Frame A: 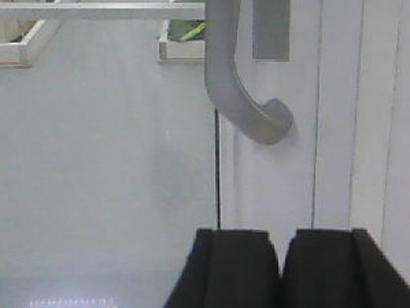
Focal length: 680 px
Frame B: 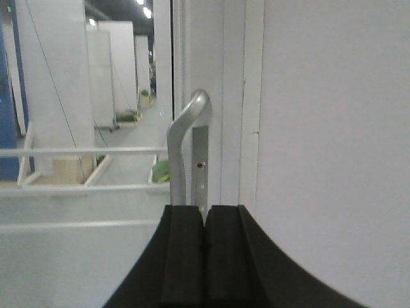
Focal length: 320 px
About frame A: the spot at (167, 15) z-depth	58.6 centimetres
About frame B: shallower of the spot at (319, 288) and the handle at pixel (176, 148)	The spot at (319, 288)
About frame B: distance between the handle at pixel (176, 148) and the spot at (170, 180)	6.4 centimetres
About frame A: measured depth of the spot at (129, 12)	58.3 centimetres
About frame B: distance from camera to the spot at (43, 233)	53.1 centimetres
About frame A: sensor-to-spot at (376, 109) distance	52.5 centimetres
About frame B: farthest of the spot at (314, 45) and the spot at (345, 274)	The spot at (345, 274)
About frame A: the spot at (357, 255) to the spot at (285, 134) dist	42.1 centimetres
